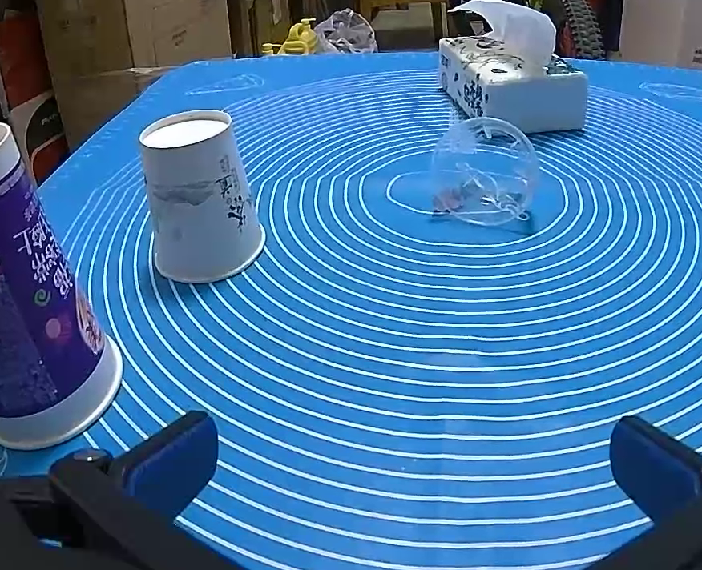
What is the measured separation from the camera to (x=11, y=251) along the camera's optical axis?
7.83 inches

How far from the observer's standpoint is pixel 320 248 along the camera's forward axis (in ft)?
1.123

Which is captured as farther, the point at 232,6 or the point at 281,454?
the point at 232,6

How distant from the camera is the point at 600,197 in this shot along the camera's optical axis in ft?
1.209

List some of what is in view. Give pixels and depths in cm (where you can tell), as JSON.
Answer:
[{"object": "ringed blue mat", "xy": [578, 331], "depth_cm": 26.9}, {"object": "transparent plastic cup", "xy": [486, 170]}, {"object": "taller paper cup", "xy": [5, 291], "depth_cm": 20.0}]

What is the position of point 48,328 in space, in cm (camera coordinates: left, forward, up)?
(12.3, 21.9, -1.8)

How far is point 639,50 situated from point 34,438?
6.469ft

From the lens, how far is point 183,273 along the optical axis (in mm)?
322

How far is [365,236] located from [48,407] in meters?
0.201

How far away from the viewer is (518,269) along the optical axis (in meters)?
0.312

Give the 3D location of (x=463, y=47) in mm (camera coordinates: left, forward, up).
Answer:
(-94, 485, 207)

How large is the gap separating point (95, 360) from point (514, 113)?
35.0cm

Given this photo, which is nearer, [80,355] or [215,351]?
[80,355]

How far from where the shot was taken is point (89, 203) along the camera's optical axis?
41.5cm

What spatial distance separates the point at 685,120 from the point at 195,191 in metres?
0.442

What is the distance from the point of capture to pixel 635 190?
1.228 ft

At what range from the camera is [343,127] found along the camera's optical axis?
0.487 meters

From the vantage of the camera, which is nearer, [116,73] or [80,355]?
[80,355]
